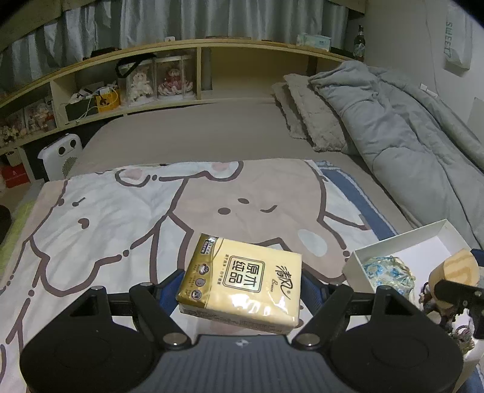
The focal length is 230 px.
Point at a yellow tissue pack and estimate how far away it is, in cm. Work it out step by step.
Location: (241, 284)
Edges: (185, 272), (299, 296)
Size in pixels = sqrt((299 - 185)^2 + (296 - 272)^2) = 116 px
Physical size ≈ 6.8 cm
Distance from the camera = focal length * physical size / size in pixels = 230 * 6.8 / 116 = 13.5 cm
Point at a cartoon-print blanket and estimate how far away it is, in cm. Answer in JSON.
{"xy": [120, 228], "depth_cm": 35.6}
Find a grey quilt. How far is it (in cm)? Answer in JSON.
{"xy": [414, 144], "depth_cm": 48.7}
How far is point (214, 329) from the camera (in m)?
0.243
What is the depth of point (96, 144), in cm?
61.4
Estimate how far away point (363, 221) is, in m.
0.389
